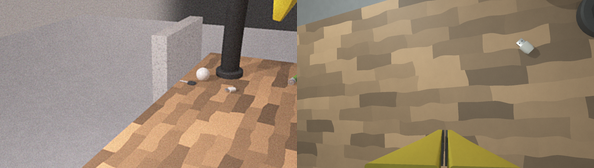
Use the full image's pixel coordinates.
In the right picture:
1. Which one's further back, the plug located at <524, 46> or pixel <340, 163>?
pixel <340, 163>
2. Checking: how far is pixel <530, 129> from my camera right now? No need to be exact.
31 cm
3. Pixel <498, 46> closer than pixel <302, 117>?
yes
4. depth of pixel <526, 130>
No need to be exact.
31 cm
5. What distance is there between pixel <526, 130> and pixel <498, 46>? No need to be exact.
17 cm
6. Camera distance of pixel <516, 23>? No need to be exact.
32 cm
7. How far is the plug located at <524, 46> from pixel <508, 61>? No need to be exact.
4 cm
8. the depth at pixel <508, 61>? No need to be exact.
33 cm
